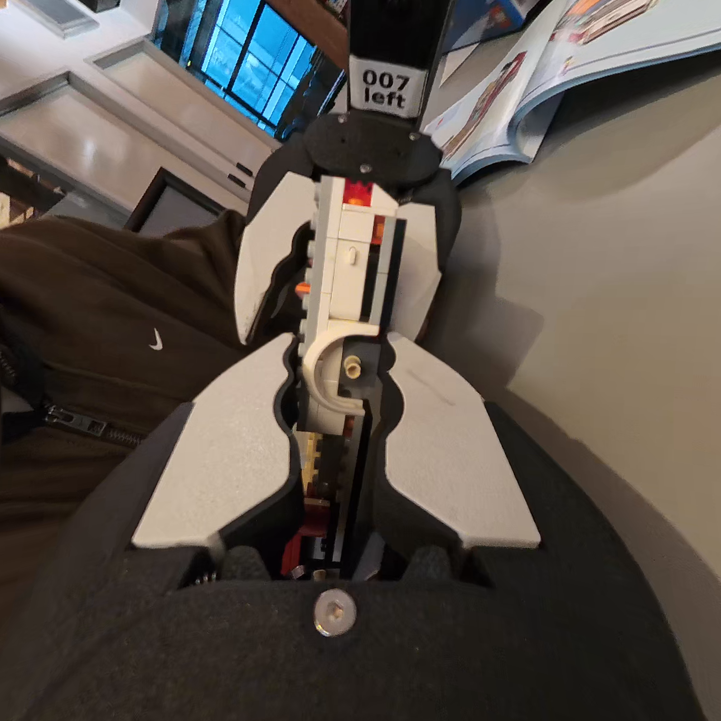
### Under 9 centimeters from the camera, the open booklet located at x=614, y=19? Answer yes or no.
no

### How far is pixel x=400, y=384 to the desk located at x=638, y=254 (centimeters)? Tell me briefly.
Measured in 3D, the distance from pixel x=400, y=384 to the desk located at x=638, y=254 is 11 centimeters.

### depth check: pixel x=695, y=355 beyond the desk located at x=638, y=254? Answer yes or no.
no

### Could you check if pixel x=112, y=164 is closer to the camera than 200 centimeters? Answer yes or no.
no

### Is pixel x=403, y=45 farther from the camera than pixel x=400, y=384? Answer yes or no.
yes

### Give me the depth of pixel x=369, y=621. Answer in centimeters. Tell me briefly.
The z-distance from the camera to pixel x=369, y=621 is 5 centimeters.

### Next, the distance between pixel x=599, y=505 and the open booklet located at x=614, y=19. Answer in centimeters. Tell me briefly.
The straight-line distance between pixel x=599, y=505 and the open booklet located at x=614, y=19 is 20 centimeters.

